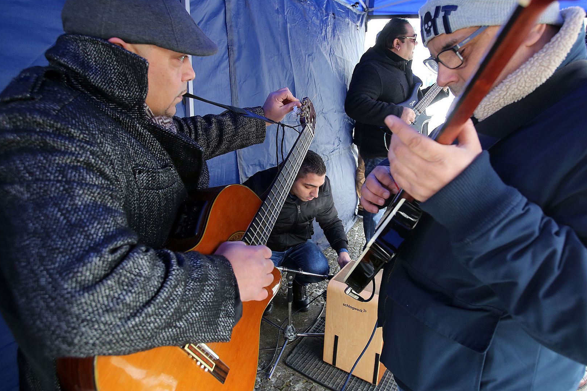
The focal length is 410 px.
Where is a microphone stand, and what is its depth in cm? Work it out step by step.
Position in the image: (291, 327)
Opposite edges: (271, 378), (301, 270)
Size in pixels = √((301 − 271)² + (378 − 270)²) = 112 px
Real size ≈ 45.4 cm
Depth = focal length × real size / size in pixels = 410 × 45.4 / 112 = 166.2 cm
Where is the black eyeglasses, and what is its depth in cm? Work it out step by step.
Position in the image: (451, 54)
Opposite edges: (429, 69), (487, 27)
Size in pixels = √((487 − 429)² + (69 − 27)²) = 72 px
Real size ≈ 11.7 cm
Depth = focal length × real size / size in pixels = 410 × 11.7 / 72 = 66.6 cm
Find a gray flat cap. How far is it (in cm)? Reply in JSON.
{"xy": [133, 13], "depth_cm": 68.1}
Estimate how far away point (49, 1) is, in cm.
107.6
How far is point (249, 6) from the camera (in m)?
1.795
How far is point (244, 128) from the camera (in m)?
1.165
